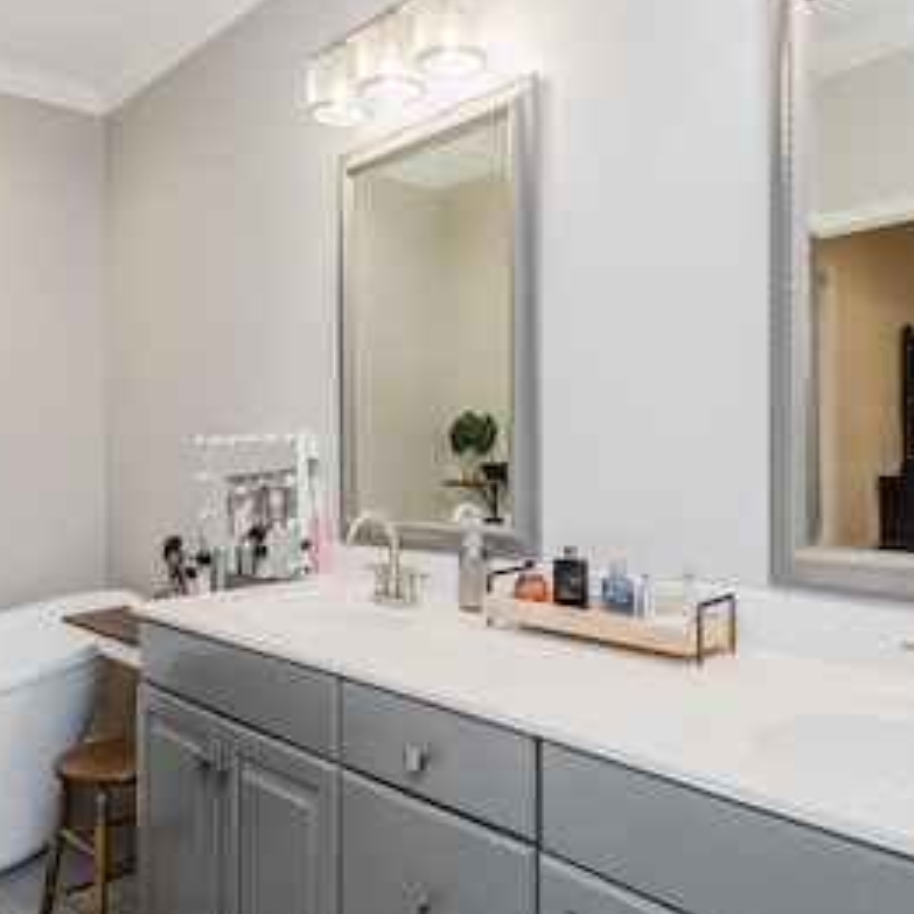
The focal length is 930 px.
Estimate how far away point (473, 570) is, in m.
2.031
